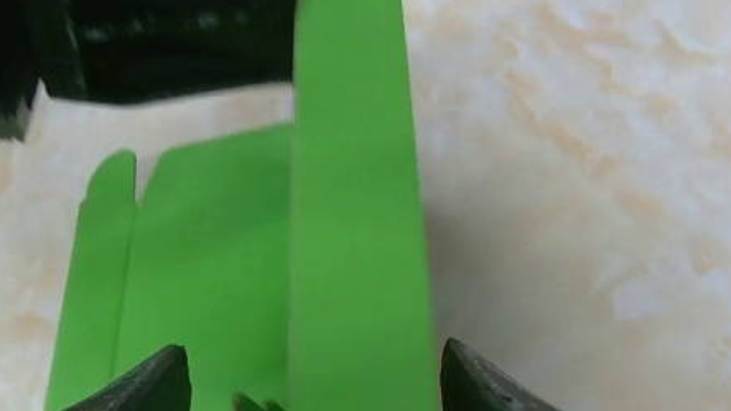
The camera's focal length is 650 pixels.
fingertip-to-green card lateral offset (millimetres; count left as positive) = +19
